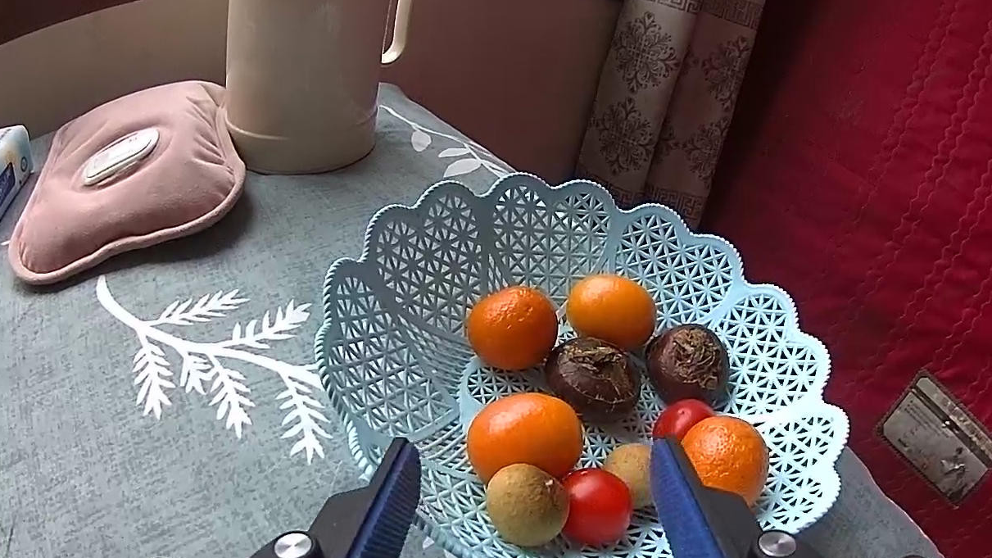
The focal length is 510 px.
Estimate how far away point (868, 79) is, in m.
0.708
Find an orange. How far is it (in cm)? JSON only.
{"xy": [519, 428], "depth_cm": 17.1}
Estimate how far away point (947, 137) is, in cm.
63.1
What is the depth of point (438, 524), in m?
0.132
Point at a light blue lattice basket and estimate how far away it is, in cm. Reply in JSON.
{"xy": [396, 362], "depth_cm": 20.1}
